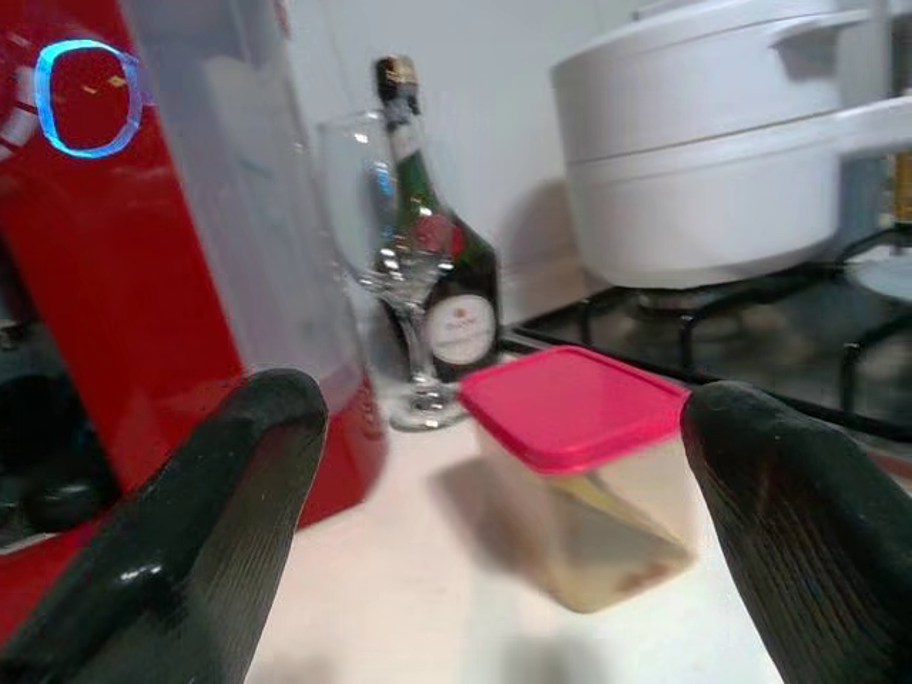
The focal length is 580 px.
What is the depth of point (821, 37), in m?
0.337
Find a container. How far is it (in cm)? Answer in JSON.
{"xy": [577, 426], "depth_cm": 19.2}
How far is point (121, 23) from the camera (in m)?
0.219
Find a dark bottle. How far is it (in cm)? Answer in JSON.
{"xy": [463, 299], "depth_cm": 42.4}
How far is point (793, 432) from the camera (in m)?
0.073
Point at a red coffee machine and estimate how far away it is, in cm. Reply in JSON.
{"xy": [168, 267], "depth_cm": 24.3}
